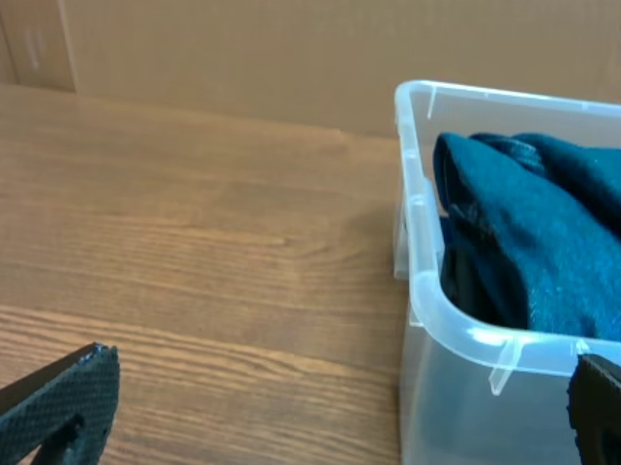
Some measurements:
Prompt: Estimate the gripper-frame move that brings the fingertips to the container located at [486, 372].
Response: Right: 5.1 cm, down: 5.1 cm and forward: 5.0 cm.

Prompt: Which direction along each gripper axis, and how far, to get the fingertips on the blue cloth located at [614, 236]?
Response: Right: 12.1 cm, down: 3.0 cm and forward: 10.9 cm.

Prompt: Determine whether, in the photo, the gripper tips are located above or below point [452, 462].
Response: Above.

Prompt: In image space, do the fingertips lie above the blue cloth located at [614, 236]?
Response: No.

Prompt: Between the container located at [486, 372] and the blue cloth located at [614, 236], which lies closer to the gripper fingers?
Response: The container.

